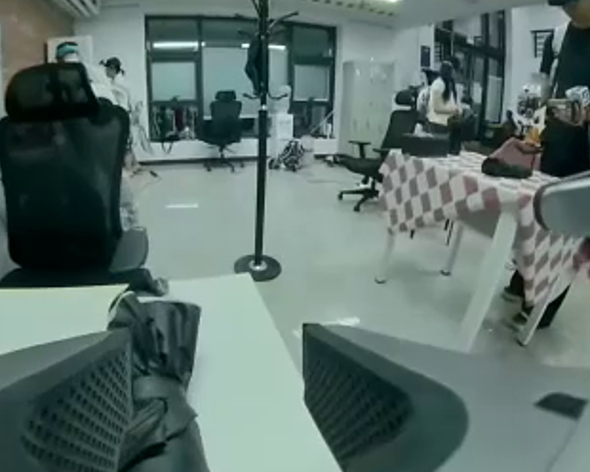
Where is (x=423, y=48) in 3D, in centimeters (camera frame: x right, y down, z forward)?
(281.1, -364.7, 513.2)

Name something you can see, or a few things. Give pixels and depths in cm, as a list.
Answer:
- folded umbrella [155, 436]: 14.4 cm

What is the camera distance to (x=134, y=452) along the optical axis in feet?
0.459

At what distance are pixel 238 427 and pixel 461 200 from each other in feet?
3.648

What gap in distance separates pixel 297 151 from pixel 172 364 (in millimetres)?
4405

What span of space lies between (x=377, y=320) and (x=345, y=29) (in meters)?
4.979

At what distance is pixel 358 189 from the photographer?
3.159 meters

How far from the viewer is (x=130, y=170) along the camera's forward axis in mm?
3379

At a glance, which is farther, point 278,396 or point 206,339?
point 206,339

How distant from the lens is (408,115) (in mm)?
2774

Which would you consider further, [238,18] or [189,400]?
[238,18]

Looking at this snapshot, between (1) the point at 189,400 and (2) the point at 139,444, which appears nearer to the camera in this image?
(2) the point at 139,444

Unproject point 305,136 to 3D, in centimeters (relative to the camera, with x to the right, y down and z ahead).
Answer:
(22.9, -175.6, 497.2)

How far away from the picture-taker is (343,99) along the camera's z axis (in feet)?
15.952

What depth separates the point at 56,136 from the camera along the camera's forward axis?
2.269 feet

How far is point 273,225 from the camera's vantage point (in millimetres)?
2434

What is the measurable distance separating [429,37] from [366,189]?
459.0 cm

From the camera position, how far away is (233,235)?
2.198 m
